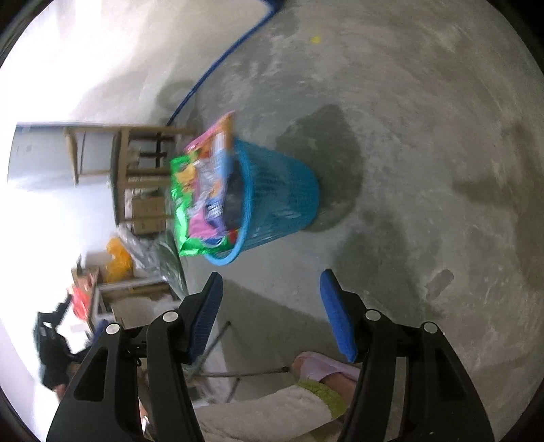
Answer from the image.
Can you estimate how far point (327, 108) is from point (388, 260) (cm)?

They're about 31.8 cm apart.

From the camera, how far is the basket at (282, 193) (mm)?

333 mm from the camera.

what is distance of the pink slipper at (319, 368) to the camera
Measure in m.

Somewhere near 0.415 m.

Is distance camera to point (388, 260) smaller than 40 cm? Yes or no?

Yes

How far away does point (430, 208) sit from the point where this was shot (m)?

It's 0.249 m away.

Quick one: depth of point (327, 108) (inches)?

Close to 14.6 in.

